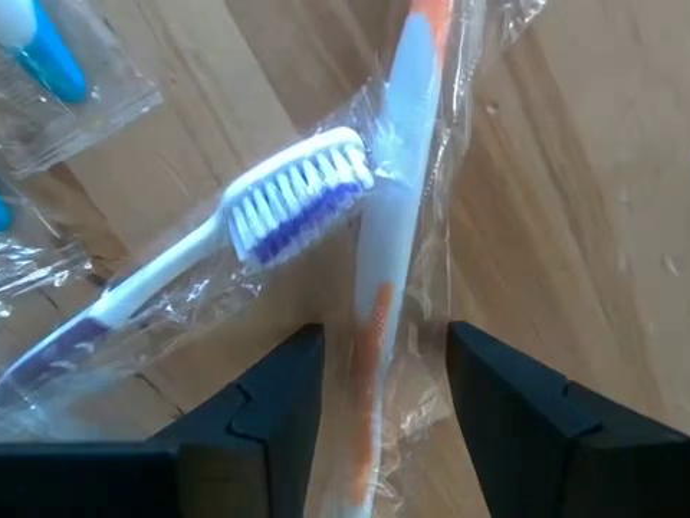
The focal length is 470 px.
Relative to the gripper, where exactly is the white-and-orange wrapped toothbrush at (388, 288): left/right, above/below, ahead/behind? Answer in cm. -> left: 0.2 centimetres; up: 1.7 centimetres; back: 0.9 centimetres
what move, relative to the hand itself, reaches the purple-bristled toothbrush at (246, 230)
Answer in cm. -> left: 2.9 centimetres; up: 3.0 centimetres; back: 1.4 centimetres
